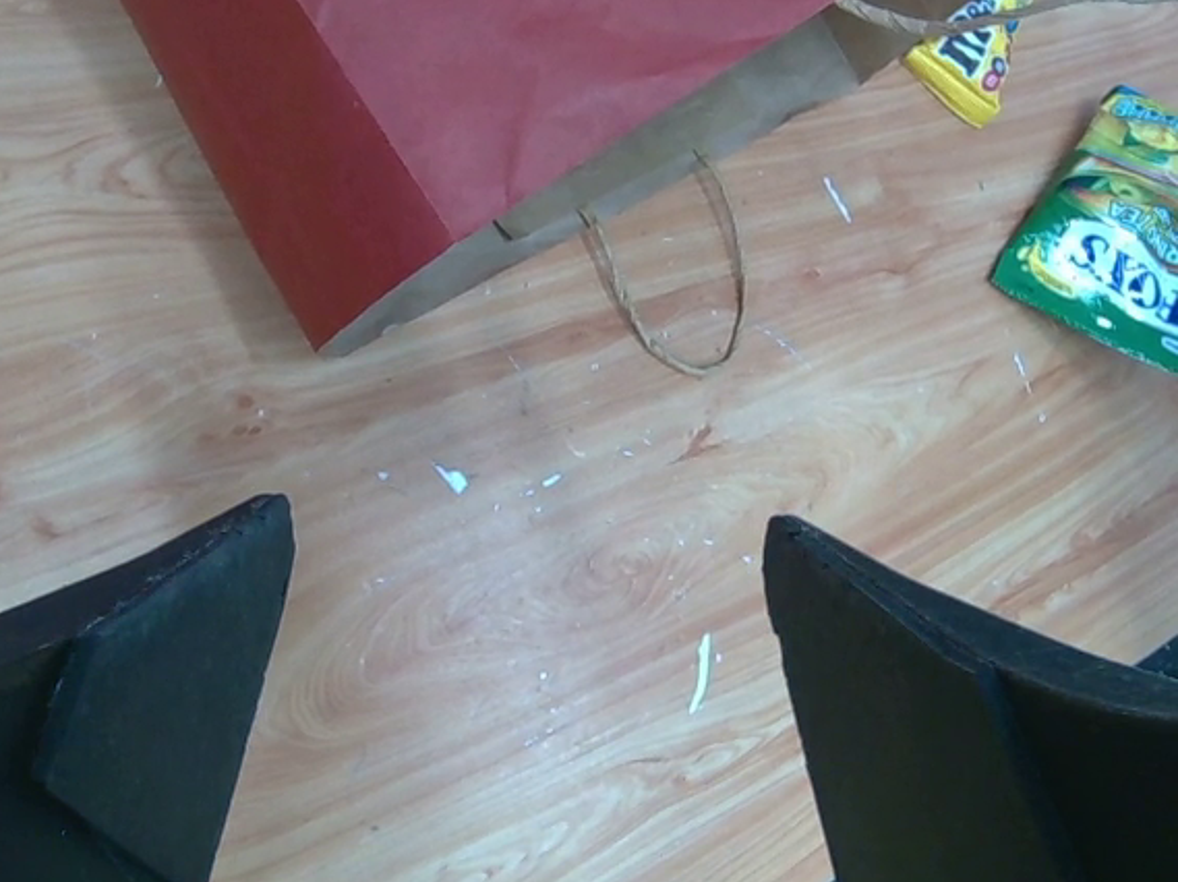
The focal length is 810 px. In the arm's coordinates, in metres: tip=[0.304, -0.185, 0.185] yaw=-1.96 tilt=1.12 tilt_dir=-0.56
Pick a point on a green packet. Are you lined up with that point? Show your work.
Green packet: at (1092, 253)
Where the gripper would land if lowered straight down: (375, 560)
Error right in the image ≈ 0.381 m
Error up in the image ≈ 0.181 m
Image right, in the arm's axes = (cos(yaw), sin(yaw)) = (cos(-1.96), sin(-1.96)) = (-0.379, -0.925)
Image up, in the arm's axes = (-sin(yaw), cos(yaw)) = (0.925, -0.379)
Move = error right · image right + error up · image up = 0.381 · (-0.379, -0.925) + 0.181 · (0.925, -0.379) = (0.023, -0.421) m
Target = tip + move = (0.304, -0.185) + (0.023, -0.421) = (0.327, -0.606) m
Length of the move = √(0.023² + (-0.421)²) = 0.422 m
Lined up (within 0.02 m)? 0.422 ≥ 0.02, so no
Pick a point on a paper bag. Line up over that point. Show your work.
Paper bag: at (406, 94)
Where the gripper would land if lowered straight down: (375, 560)
Error right in the image ≈ -0.019 m (measured parallel to the ground, though from here the point appears right of the landing spot)
Error up in the image ≈ 0.113 m
Image right, in the arm's axes = (cos(yaw), sin(yaw)) = (cos(-1.96), sin(-1.96)) = (-0.379, -0.925)
Image up, in the arm's axes = (-sin(yaw), cos(yaw)) = (0.925, -0.379)
Move = error right · image right + error up · image up = -0.019 · (-0.379, -0.925) + 0.113 · (0.925, -0.379) = (0.112, -0.025) m
Target = tip + move = (0.304, -0.185) + (0.112, -0.025) = (0.416, -0.210) m
Length of the move = √(0.112² + (-0.025)²) = 0.115 m
Lined up already (within 0.02 m)? 0.115 ≥ 0.02, so no
